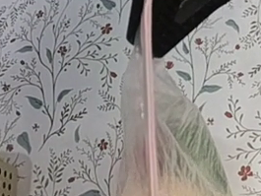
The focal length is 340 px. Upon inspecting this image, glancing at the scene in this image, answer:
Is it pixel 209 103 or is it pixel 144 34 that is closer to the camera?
pixel 144 34

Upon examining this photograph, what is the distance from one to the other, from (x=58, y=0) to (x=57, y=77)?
146mm

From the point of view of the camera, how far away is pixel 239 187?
15.34 inches

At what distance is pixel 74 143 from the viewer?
0.447m

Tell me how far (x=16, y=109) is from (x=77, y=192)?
155 mm

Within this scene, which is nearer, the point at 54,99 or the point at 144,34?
the point at 144,34

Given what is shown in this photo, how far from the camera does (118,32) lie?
50.1cm

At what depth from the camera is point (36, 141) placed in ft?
1.497

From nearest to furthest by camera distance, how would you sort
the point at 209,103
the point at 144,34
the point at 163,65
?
1. the point at 144,34
2. the point at 209,103
3. the point at 163,65

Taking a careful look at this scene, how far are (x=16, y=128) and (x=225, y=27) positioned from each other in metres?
0.339

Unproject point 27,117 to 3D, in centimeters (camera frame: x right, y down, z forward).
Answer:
(-14.9, 3.1, 47.2)

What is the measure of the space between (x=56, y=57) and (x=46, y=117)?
3.79 inches

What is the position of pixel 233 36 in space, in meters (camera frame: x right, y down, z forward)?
(0.150, -0.088, 0.465)

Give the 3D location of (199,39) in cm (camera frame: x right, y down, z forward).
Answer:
(10.0, -8.5, 47.3)

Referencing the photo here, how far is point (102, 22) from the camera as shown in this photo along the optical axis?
0.513 m

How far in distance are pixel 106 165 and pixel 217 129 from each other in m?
0.150

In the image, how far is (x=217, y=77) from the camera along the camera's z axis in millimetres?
447

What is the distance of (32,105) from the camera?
479 millimetres

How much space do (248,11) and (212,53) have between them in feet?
0.311

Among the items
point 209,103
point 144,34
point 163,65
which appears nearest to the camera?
point 144,34

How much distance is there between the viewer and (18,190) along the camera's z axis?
434mm

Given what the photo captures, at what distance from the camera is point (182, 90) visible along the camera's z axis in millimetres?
449
